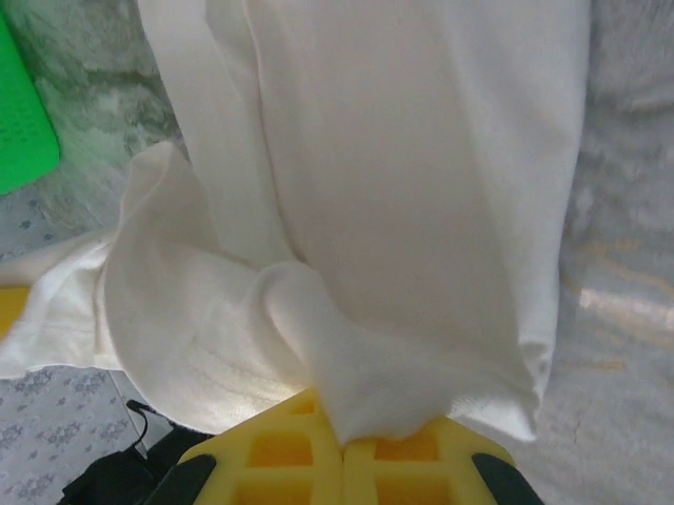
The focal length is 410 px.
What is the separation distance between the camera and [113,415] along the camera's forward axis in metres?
0.738

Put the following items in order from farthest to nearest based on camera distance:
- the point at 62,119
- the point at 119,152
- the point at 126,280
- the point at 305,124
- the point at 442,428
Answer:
1. the point at 62,119
2. the point at 119,152
3. the point at 305,124
4. the point at 126,280
5. the point at 442,428

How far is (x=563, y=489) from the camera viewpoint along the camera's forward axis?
0.207 m

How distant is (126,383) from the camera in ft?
2.173

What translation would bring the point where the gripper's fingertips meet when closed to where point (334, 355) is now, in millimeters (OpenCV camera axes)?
(-2, -16, -14)

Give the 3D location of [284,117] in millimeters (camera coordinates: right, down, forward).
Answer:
(-28, -70, 211)

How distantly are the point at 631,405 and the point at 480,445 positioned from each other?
0.466ft

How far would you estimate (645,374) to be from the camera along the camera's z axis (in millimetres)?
155

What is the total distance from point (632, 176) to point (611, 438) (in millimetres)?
118

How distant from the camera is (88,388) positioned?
69.6 centimetres

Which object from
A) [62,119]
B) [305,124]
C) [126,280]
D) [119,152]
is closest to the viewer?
[126,280]

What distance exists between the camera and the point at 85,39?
29.7 cm

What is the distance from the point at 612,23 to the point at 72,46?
1.171 feet

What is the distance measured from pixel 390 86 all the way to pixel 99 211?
1.222 ft

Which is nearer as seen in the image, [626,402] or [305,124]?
[626,402]

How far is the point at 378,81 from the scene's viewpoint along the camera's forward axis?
0.560 feet

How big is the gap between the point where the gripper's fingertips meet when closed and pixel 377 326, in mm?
133

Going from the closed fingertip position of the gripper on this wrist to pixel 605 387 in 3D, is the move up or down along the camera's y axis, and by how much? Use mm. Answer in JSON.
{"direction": "down", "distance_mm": 20}

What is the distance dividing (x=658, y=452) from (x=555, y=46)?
16.5 cm

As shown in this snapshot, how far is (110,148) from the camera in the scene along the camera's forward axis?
34.8cm

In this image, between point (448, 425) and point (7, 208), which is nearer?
point (448, 425)

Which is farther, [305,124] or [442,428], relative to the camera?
[305,124]

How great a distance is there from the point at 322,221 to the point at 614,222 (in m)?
0.135

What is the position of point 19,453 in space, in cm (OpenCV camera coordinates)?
(-49.0, 30.9, 62.6)

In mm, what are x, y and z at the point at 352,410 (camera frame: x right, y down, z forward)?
(3, 29, 76)

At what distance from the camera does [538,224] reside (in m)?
0.152

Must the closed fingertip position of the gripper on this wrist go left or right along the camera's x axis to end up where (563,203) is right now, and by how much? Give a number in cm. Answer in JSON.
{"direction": "right", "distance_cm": 7.9}
